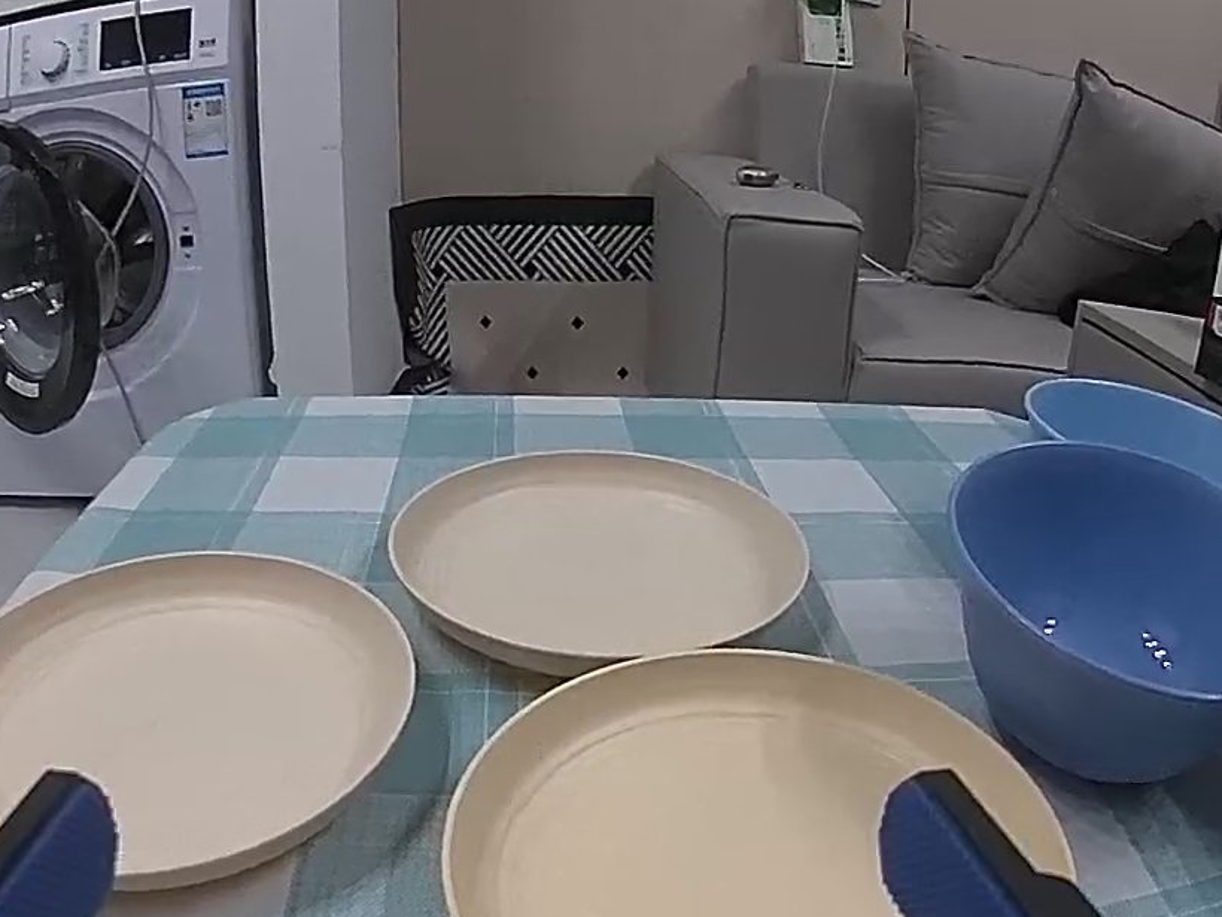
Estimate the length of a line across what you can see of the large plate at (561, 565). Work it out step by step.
Real span ≈ 19.5 cm
Opposite edges: (409, 591), (787, 517)
Span in the image = √((787 − 409)² + (591 − 517)²) = 385 px
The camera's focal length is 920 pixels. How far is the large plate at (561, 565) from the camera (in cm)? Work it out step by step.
Depth = focal length × real span ÷ span in the image = 920 × 19.5 ÷ 385 = 46.6 cm
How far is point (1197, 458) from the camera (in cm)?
43.0
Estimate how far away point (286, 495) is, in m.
0.534
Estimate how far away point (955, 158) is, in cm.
140.8
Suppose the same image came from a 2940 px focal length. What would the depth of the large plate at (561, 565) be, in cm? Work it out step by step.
Depth = focal length × real span ÷ span in the image = 2940 × 19.5 ÷ 385 = 148.9 cm
